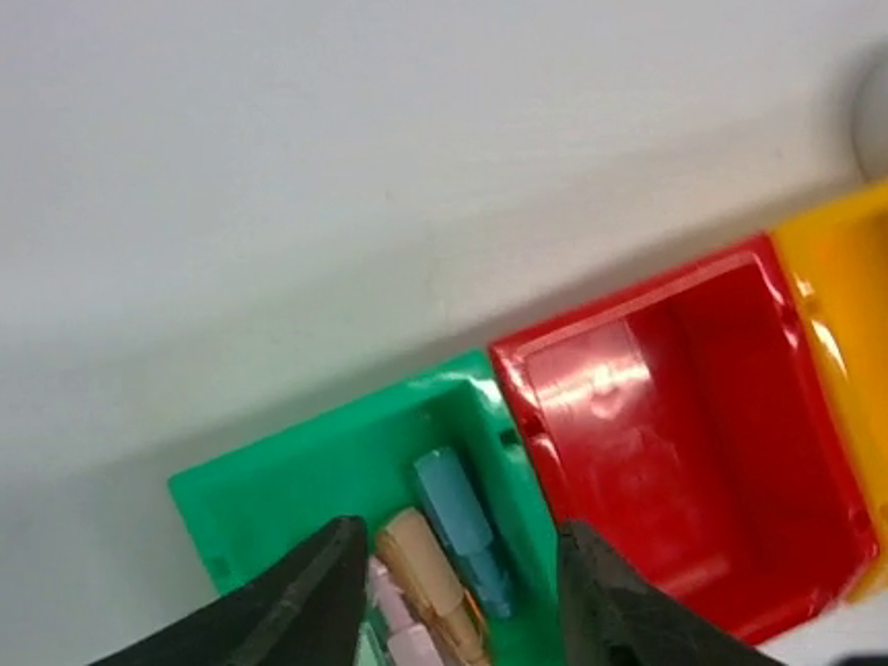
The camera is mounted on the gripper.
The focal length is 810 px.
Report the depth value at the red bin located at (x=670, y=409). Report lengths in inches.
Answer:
~15.0 inches
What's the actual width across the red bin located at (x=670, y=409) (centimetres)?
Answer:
~11.6 centimetres
